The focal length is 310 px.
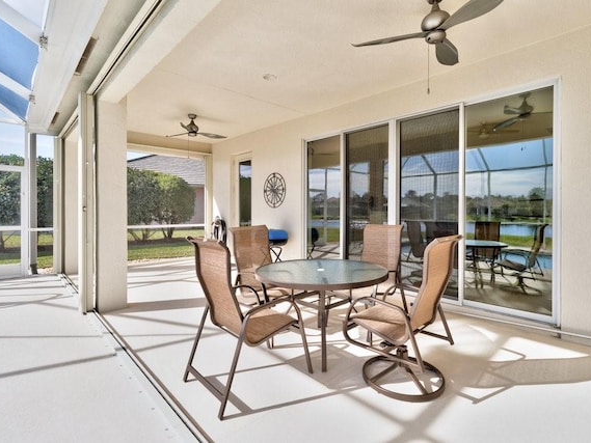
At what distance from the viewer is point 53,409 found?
6.38ft

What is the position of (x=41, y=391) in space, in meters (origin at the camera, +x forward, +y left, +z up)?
(2.15, 1.69, -1.14)

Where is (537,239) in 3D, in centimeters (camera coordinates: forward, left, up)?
(332, -261, -19)

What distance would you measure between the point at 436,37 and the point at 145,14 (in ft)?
7.23

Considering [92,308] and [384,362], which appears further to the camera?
[92,308]

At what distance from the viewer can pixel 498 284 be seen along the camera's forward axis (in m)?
3.72

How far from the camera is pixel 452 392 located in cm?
205

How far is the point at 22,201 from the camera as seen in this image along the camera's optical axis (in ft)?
19.4

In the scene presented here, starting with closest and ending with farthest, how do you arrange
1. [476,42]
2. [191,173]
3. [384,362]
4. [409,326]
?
[409,326], [384,362], [476,42], [191,173]

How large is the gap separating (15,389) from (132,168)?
7368mm

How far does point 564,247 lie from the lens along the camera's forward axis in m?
2.94

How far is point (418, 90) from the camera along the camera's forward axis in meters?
3.99

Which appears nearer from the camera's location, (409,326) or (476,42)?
(409,326)

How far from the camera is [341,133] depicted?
5.03 metres

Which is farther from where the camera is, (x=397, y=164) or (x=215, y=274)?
(x=397, y=164)

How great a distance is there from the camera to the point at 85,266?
3806 mm

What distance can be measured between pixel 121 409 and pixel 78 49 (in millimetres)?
3127

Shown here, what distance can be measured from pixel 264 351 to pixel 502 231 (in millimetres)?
3007

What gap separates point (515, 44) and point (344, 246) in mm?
3287

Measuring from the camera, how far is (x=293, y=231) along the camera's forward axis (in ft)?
19.2

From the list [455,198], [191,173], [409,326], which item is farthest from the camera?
[191,173]

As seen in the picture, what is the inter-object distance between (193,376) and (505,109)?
404cm

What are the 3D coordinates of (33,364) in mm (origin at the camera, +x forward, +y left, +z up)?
(2537, 2056, -1128)
